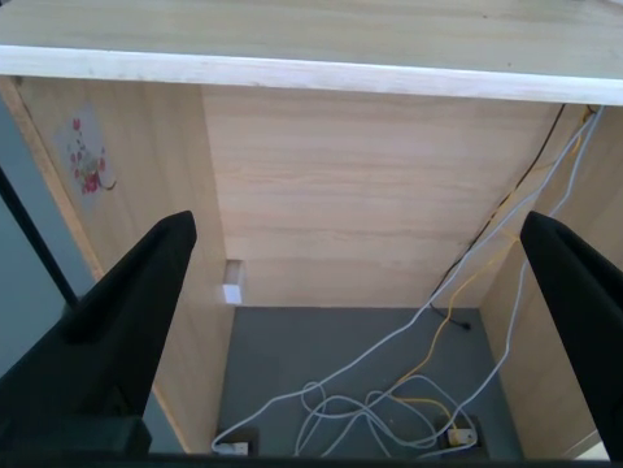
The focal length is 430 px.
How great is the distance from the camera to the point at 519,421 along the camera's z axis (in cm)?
105.6

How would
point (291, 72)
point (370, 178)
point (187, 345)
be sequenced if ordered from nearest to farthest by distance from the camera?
point (291, 72), point (187, 345), point (370, 178)

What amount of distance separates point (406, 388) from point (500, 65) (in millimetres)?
992

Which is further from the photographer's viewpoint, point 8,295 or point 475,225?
point 8,295

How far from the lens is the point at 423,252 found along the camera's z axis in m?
1.114

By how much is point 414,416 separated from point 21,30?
1077 millimetres

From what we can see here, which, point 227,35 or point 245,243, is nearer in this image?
point 227,35

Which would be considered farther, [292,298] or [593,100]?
[292,298]

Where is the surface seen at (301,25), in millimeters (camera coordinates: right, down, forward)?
(-6, -149, 321)

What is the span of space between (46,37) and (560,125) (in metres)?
0.859

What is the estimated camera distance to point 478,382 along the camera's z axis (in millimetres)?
1141

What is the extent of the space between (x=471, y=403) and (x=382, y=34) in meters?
1.046

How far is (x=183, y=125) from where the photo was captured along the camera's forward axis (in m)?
0.705

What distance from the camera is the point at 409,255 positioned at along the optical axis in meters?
1.117

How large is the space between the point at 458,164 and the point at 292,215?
38.0cm

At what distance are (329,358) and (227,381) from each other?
0.881 ft

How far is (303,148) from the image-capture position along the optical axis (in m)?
0.887

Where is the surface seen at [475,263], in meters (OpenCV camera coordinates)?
(0.435, 0.080, 1.136)

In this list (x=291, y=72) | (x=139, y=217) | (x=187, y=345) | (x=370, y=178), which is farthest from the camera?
(x=370, y=178)

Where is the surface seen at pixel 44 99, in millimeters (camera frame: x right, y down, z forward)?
(-201, -101, 346)

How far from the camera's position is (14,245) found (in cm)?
137.4

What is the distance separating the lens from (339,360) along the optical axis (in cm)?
117.2

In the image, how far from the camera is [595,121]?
803mm
